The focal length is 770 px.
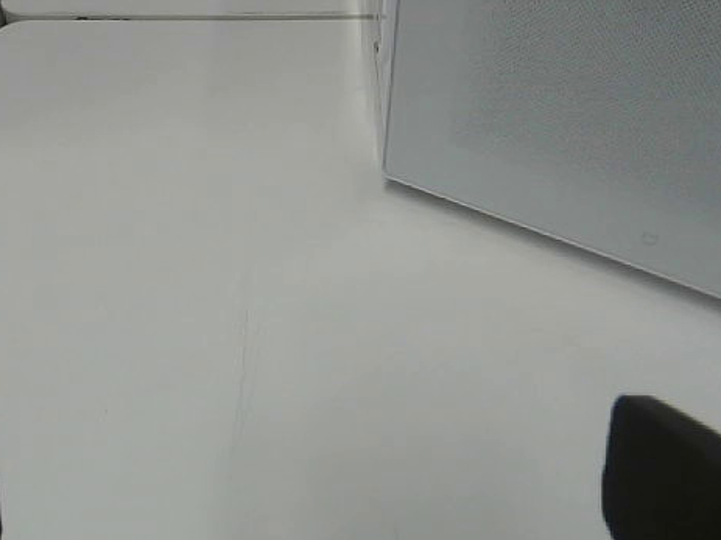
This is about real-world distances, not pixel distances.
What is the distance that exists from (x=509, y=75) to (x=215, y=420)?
0.247 m

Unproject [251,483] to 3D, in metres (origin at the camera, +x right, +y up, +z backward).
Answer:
(-0.057, -0.112, -0.399)

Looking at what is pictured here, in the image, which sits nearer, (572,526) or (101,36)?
(572,526)

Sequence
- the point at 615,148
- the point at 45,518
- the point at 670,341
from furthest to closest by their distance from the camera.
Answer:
the point at 670,341, the point at 615,148, the point at 45,518

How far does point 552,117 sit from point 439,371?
6.12 inches

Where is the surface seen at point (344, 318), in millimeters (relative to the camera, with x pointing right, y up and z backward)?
(-10, -30, -476)

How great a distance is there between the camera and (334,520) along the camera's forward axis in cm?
38.7

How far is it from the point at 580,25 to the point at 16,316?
36.3cm

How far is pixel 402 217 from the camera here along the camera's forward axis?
0.540 meters

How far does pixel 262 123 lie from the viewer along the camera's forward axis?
61.0cm

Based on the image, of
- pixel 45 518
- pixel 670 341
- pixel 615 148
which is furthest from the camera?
pixel 670 341

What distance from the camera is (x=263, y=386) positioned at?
0.440 m

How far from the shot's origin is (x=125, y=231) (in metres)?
0.523

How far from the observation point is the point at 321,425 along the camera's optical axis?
424 mm

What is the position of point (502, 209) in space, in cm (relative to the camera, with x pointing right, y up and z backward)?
(9.0, 3.9, -50.3)

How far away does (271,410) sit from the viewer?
429 mm

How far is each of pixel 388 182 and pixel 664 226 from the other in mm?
190

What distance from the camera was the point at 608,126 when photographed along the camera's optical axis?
424mm

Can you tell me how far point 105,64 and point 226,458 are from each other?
1.334 feet

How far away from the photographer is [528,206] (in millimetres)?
491

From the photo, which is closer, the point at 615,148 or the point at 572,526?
the point at 572,526

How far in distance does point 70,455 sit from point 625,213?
0.342m

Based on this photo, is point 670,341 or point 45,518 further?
point 670,341
